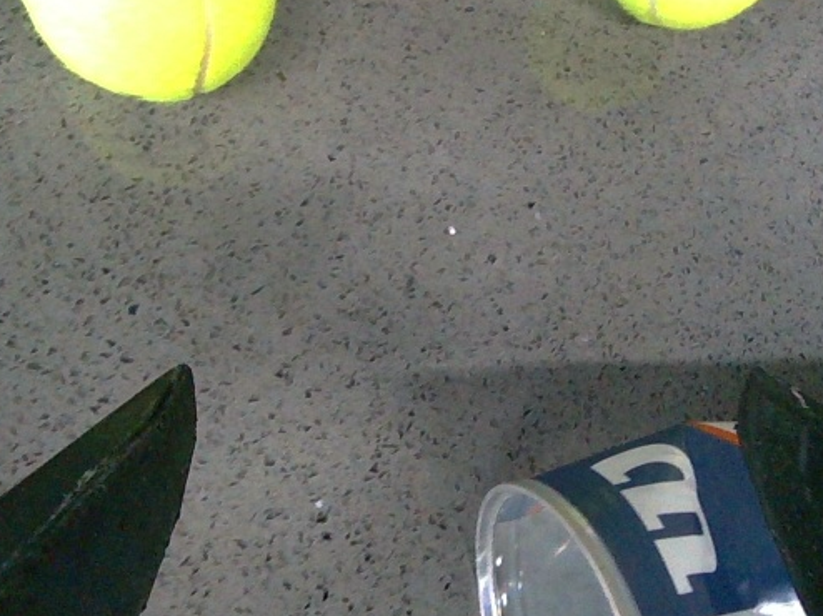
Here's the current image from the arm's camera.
<question>What about the can, within 12 centimetres of the jaw tips? (yes/no)</question>
<answer>Yes</answer>
